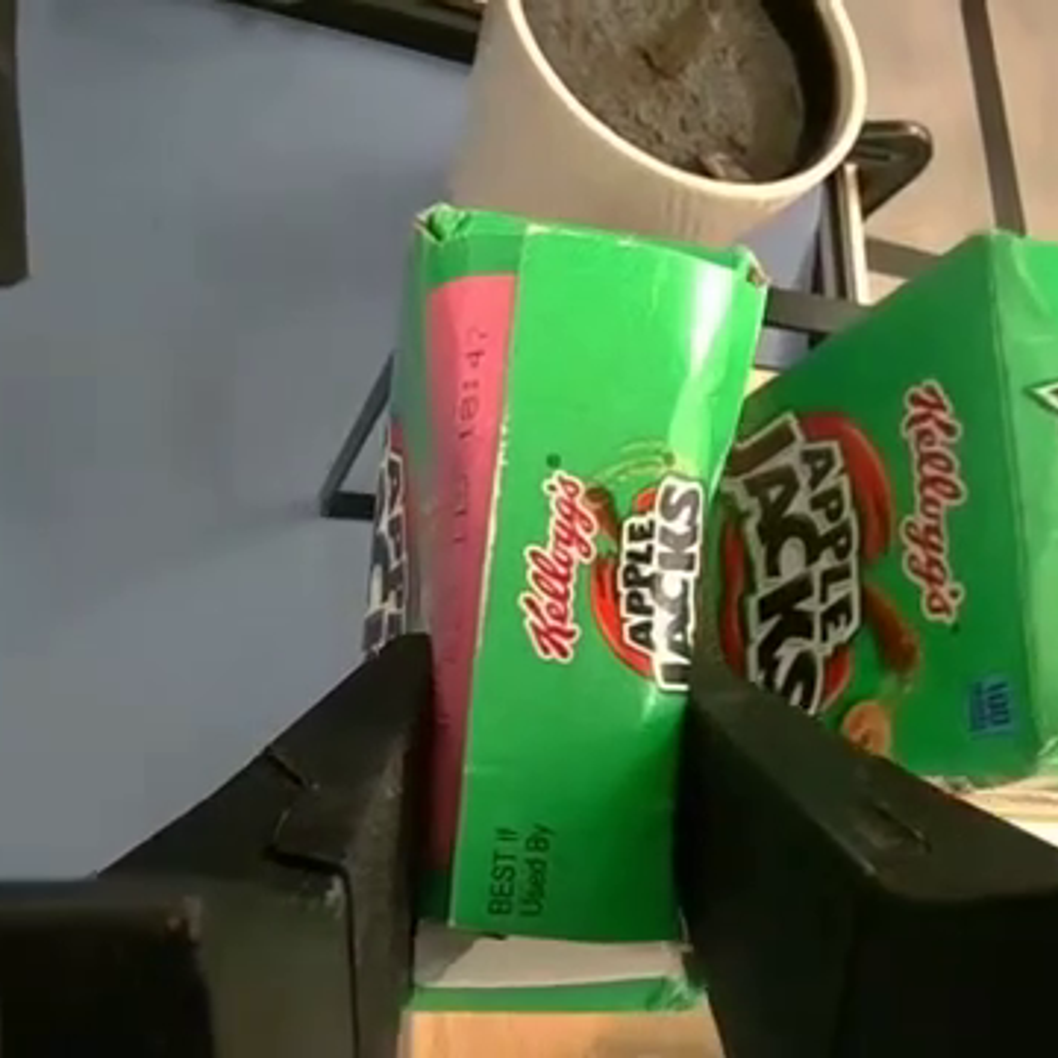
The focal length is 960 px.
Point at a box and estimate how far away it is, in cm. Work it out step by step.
Location: (991, 592)
Opposite edges: (1002, 779), (1026, 242)
Span in the image = sqrt((1026 - 1002)^2 + (779 - 242)^2) = 538 px
Physical span ≈ 7.0 cm
Distance = focal length * physical span / span in the image = 960 * 7.0 / 538 = 12.5 cm
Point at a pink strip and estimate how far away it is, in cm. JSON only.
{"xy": [468, 304], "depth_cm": 9.4}
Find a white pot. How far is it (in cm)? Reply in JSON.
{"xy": [548, 166], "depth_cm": 30.2}
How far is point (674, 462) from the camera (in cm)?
9.1
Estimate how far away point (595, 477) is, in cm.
9.0
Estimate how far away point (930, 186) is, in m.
1.752
